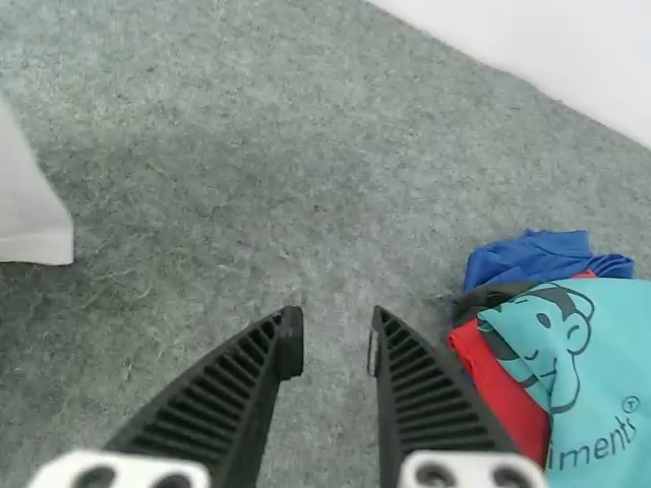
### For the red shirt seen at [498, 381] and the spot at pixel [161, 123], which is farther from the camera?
spot at pixel [161, 123]

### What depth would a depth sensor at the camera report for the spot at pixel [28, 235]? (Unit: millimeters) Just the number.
294

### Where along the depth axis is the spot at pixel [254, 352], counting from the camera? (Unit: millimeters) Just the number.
113

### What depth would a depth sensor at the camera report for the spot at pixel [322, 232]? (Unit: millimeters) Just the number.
358

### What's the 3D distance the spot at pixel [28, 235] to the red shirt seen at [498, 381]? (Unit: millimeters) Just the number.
310

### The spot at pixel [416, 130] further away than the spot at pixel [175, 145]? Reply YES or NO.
YES

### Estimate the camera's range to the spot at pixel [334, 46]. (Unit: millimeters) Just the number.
427

